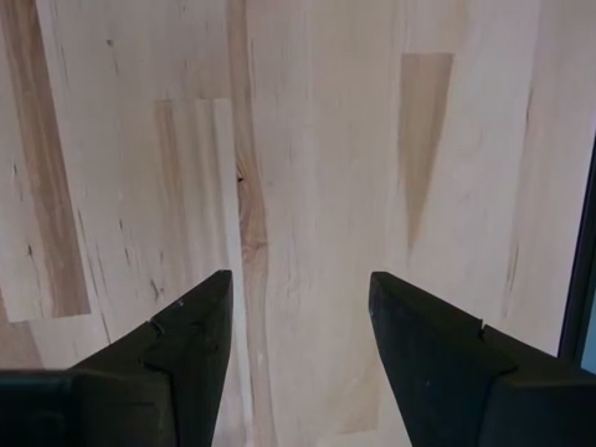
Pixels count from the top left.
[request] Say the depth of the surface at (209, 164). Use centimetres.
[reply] It's about 21.5cm away.
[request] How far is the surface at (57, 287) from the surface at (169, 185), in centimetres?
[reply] Just about 8.4cm.
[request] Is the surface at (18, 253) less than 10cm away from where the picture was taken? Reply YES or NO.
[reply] NO
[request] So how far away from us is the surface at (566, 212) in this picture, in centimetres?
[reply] It's about 28.0cm away.
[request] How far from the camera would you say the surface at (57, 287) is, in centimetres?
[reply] 21.1cm from the camera.
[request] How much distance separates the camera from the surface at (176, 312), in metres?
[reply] Roughly 0.078m from the viewpoint.
